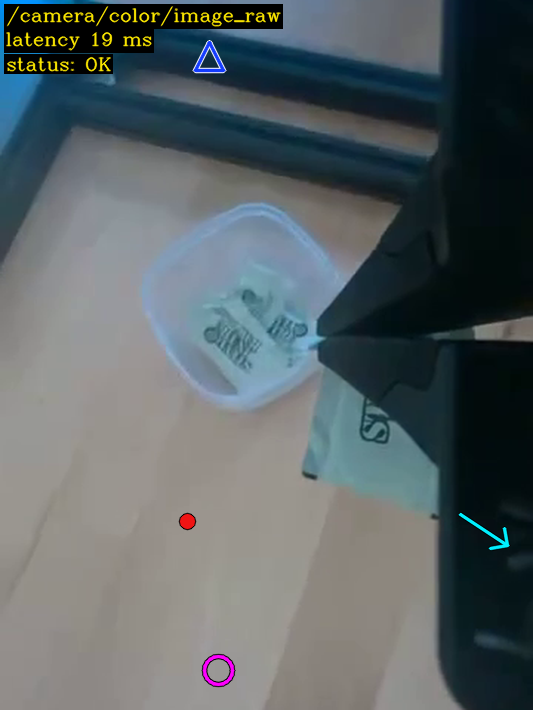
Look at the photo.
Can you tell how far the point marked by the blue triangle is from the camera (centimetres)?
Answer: ~32.1 centimetres
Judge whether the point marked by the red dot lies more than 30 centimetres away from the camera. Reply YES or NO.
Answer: NO
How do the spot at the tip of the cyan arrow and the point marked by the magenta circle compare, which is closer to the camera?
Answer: the spot at the tip of the cyan arrow
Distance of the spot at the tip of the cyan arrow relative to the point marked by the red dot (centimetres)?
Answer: ~23.2 centimetres
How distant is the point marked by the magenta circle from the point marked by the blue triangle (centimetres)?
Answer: ~36.1 centimetres
